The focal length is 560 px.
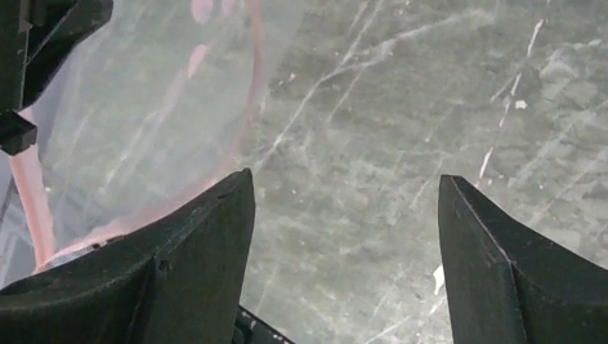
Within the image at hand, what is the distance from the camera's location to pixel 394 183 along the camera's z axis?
44.6 cm

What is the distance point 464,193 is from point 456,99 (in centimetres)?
31.4

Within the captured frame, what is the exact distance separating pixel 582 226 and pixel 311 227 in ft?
0.72

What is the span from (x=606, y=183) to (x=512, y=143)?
0.07m

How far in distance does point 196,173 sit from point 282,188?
0.346ft

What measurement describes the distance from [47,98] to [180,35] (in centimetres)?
22.8

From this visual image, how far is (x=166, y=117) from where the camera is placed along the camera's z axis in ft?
1.94

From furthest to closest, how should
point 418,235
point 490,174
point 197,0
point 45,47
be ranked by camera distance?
point 197,0, point 418,235, point 490,174, point 45,47

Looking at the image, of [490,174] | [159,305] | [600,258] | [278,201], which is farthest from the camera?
[278,201]

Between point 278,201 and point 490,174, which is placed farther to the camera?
point 278,201

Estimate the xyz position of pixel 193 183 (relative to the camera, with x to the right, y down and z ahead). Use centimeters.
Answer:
(-10.6, 1.0, 56.8)

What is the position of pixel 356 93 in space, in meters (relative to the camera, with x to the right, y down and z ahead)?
(0.044, -0.066, 0.466)

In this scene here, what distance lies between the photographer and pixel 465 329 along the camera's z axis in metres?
0.10

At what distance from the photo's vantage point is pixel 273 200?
0.51m

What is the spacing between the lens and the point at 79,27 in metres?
0.26

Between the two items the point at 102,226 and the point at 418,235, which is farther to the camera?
the point at 102,226

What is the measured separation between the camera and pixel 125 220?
620 millimetres

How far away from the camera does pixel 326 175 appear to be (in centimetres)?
48.2

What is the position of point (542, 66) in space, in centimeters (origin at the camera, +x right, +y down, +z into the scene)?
(17.2, -7.5, 38.0)

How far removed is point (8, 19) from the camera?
16.7 centimetres

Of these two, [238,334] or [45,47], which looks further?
[238,334]

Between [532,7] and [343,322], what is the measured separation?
0.953ft

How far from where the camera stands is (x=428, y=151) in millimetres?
430
